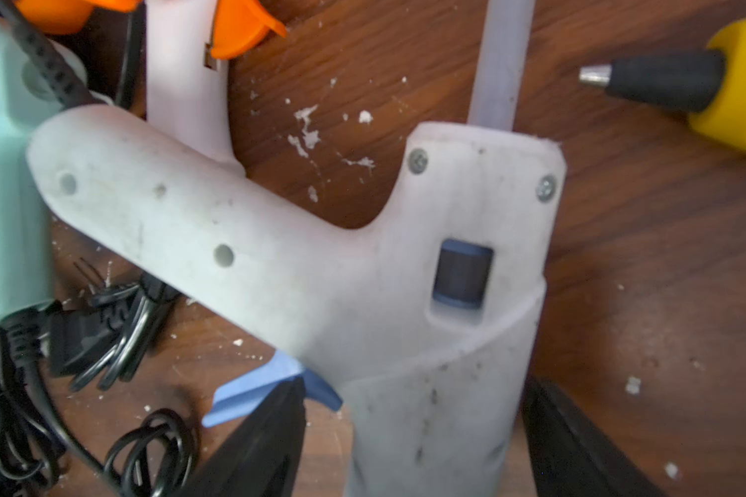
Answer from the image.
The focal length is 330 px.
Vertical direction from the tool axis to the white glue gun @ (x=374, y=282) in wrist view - up
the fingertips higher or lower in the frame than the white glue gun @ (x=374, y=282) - lower
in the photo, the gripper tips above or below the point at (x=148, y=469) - above
